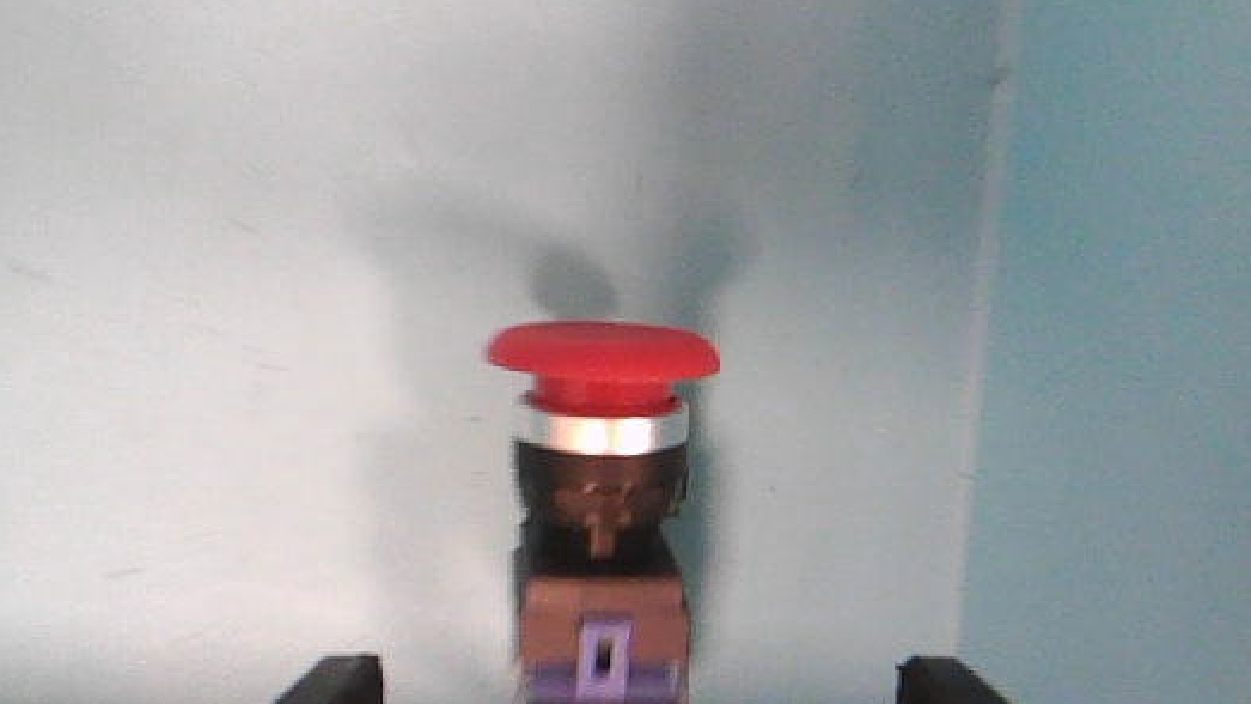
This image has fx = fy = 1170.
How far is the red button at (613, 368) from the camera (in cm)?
19.6
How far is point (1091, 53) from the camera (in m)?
0.193
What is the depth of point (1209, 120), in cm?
16.4
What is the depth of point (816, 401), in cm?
23.7
